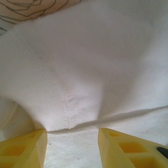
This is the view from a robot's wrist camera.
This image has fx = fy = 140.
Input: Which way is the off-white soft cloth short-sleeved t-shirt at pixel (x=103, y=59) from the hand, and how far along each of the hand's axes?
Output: right by 1.6 cm; up by 5.2 cm; forward by 0.1 cm
